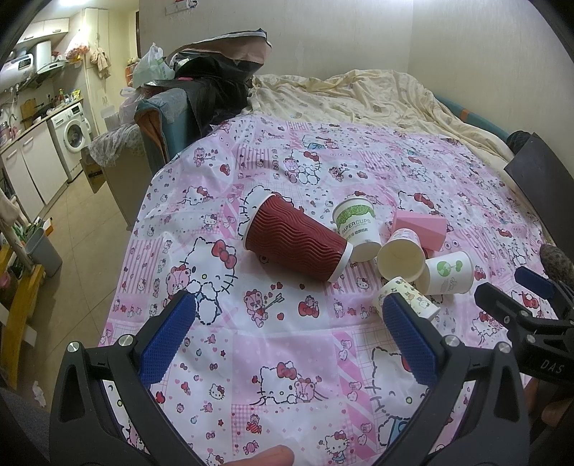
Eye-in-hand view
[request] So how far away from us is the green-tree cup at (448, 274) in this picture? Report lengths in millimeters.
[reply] ~245 mm
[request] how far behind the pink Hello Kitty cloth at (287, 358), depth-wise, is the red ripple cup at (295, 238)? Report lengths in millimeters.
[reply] ~47 mm
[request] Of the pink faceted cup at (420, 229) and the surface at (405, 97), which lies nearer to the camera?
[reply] the pink faceted cup at (420, 229)
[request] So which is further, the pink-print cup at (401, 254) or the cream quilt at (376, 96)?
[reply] the cream quilt
